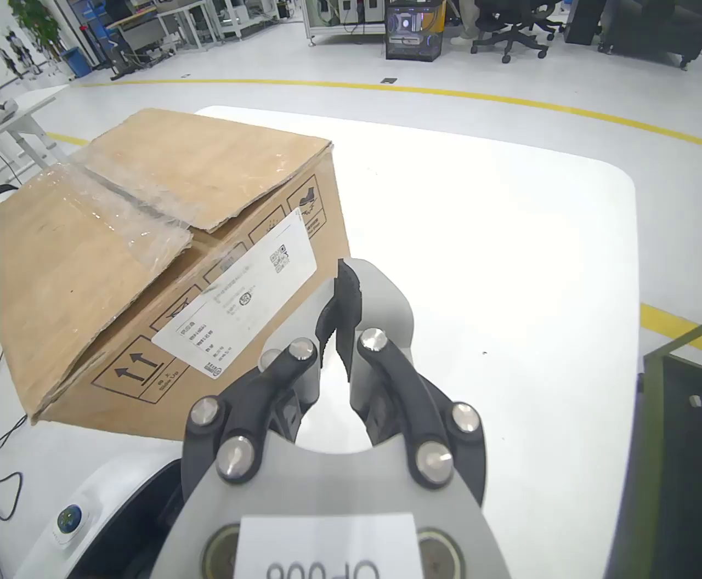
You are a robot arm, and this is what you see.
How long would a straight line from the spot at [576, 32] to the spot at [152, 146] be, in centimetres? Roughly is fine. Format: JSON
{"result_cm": 384}
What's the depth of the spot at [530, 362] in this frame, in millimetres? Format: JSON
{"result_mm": 240}
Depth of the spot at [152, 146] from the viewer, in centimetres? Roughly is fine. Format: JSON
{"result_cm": 25}
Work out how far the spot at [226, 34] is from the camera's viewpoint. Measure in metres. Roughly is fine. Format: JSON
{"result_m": 4.04}
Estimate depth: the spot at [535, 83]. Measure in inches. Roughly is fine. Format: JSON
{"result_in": 71}
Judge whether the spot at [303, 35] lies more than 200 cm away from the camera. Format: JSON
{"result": true}
